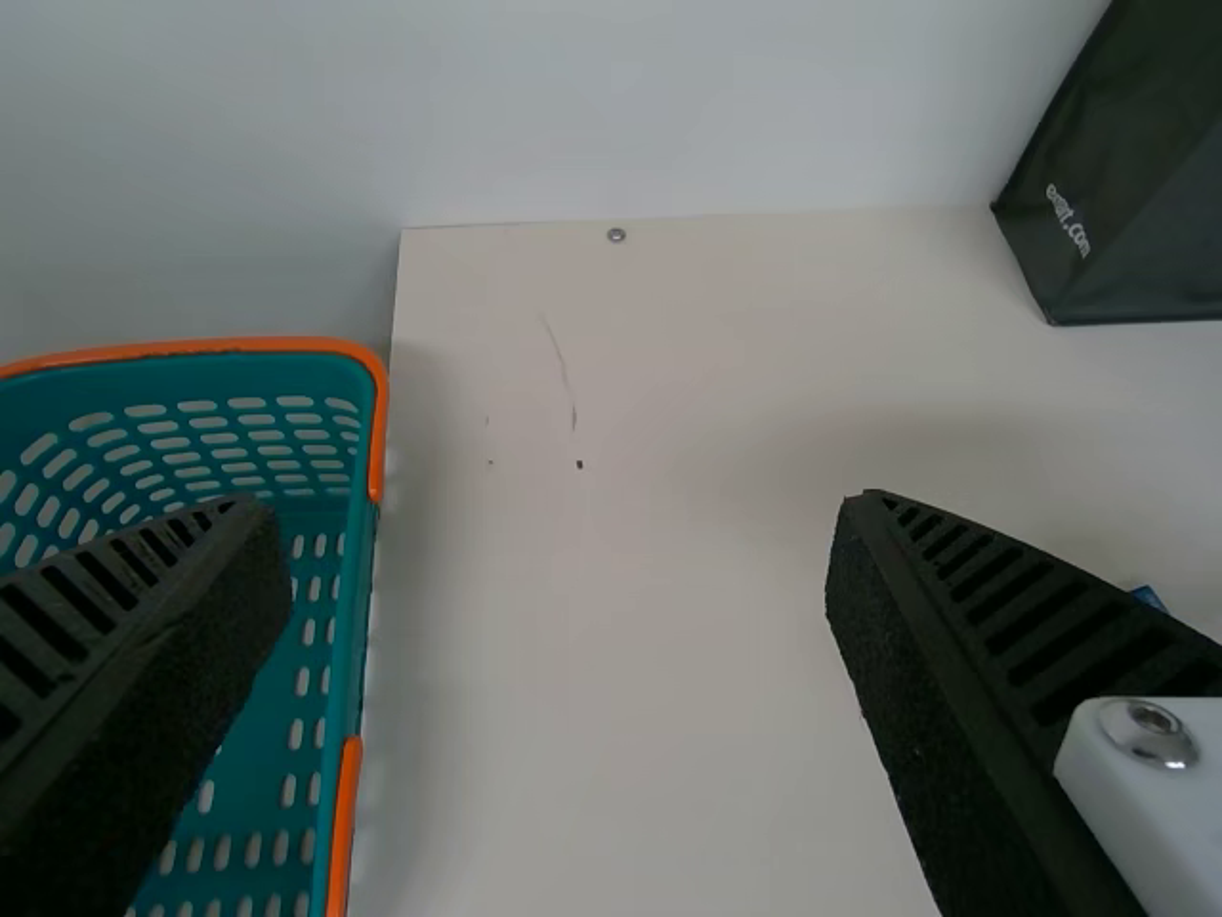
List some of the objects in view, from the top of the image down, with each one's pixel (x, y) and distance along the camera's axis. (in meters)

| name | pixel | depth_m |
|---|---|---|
| black fabric bag | [1112, 213] | 0.494 |
| teal plastic basket | [94, 444] | 0.513 |

